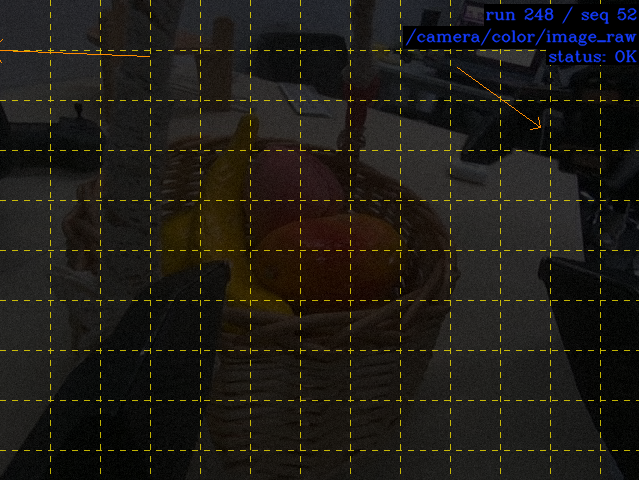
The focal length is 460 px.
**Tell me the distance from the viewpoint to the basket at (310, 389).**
about 174 mm

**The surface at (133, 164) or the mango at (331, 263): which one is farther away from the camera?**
the mango at (331, 263)

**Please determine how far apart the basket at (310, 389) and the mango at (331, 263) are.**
about 55 mm

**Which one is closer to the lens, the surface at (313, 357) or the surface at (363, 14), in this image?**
the surface at (313, 357)

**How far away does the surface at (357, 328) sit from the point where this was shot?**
about 161 mm

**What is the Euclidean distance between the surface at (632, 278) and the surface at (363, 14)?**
about 191 mm

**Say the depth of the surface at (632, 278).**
about 77 mm

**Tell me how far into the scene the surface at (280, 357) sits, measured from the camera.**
about 163 mm

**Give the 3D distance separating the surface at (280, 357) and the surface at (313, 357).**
about 12 mm

